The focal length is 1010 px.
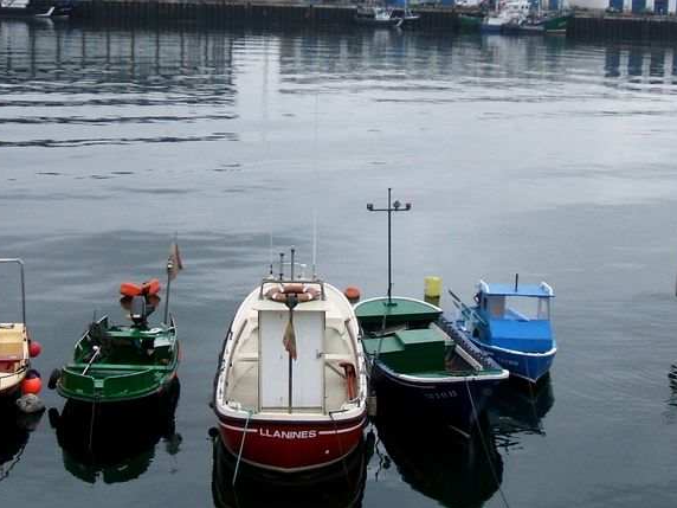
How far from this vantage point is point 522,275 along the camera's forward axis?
78.0ft

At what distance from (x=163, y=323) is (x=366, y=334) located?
3849 millimetres

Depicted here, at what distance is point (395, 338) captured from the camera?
16.7 m

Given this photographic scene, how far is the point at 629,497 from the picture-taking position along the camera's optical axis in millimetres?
14252

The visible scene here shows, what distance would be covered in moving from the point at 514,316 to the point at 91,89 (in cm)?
4270

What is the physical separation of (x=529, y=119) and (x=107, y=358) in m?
39.3

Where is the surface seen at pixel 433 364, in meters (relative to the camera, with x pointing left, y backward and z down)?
(-1.53, -16.26, 1.76)

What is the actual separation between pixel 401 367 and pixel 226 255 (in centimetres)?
948

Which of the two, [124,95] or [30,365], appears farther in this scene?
[124,95]

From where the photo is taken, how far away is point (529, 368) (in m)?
17.3

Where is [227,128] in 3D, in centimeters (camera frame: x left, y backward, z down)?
(490, -4463, -555)

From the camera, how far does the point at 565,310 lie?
2168 centimetres

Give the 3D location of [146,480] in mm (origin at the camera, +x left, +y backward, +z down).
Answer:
(2741, -14459, 3219)

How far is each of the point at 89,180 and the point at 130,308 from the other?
16766mm

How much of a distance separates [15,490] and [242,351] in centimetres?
411

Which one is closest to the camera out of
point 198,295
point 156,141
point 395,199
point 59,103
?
point 198,295

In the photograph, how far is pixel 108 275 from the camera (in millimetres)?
22677

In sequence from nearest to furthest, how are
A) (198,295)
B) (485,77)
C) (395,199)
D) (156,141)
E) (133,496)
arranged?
(133,496), (198,295), (395,199), (156,141), (485,77)

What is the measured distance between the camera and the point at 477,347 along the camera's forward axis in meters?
17.3

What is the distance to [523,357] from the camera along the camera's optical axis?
679 inches

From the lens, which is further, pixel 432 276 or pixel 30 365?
pixel 432 276

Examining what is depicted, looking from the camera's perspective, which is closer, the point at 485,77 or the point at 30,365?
the point at 30,365

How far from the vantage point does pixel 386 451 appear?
1554 cm
